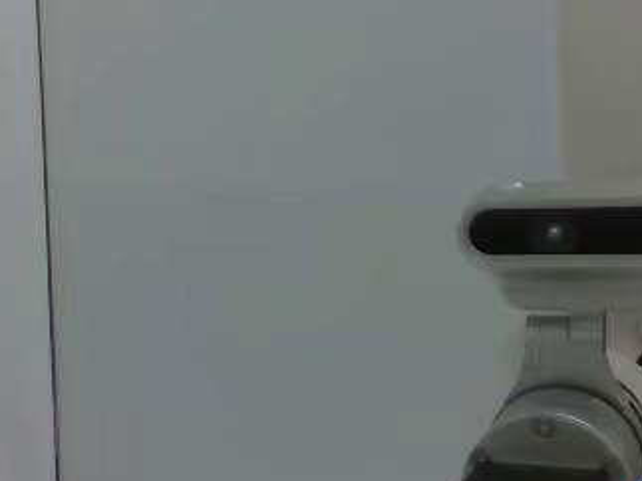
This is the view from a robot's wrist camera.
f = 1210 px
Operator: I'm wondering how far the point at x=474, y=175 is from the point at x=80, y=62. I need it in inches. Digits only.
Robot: 12.7
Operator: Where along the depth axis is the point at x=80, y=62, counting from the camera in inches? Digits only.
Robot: 37.5
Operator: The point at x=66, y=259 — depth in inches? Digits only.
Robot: 38.0
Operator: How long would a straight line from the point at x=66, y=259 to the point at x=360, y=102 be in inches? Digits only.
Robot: 10.6
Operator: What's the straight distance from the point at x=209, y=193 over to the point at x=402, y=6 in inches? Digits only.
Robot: 8.0
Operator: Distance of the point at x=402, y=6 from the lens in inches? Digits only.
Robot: 35.2
